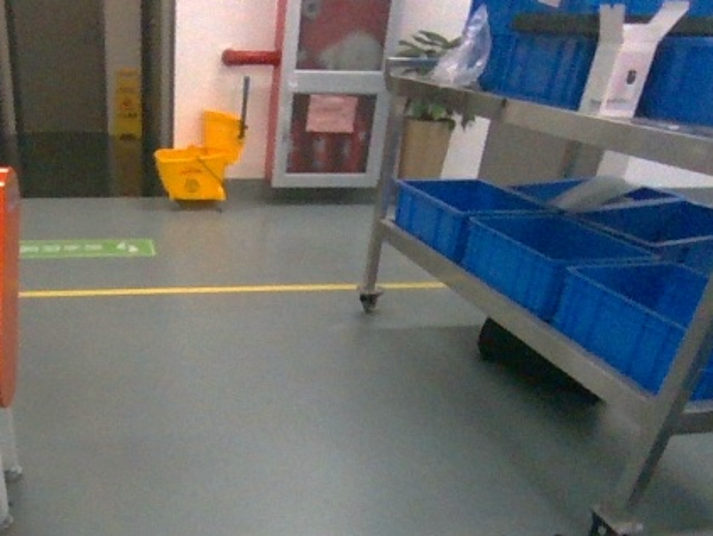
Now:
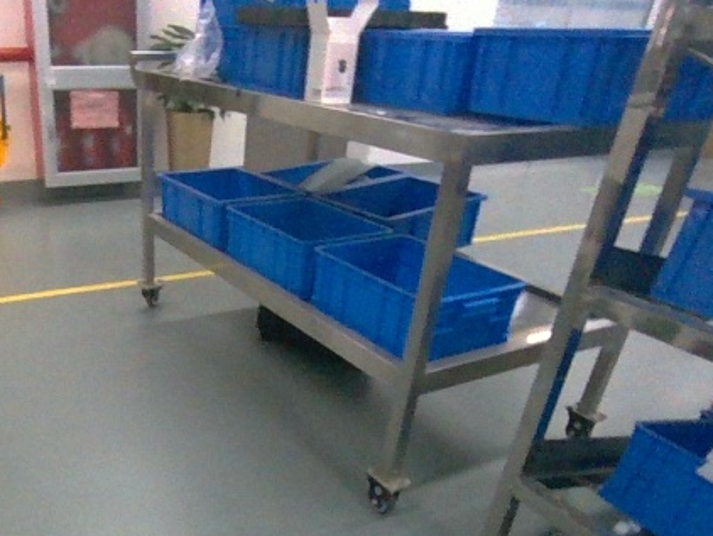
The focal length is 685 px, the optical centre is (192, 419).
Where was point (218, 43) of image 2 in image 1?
[486, 50]
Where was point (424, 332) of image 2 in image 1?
[692, 367]
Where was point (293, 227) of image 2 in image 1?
[537, 245]
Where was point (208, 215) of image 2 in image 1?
[447, 225]
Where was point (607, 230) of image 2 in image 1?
out of view
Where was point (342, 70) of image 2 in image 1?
[630, 81]
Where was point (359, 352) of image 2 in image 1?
[602, 381]
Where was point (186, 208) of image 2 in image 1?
[423, 217]
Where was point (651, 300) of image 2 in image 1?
out of view
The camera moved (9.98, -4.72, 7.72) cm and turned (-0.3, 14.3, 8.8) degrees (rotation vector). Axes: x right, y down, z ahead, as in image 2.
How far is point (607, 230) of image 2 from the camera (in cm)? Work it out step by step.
Same point in image 1: out of view, so can't triangulate
Estimated depth ≈ 111.4 cm
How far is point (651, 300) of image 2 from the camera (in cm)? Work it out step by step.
Same point in image 1: out of view, so can't triangulate
Estimated depth ≈ 112.9 cm
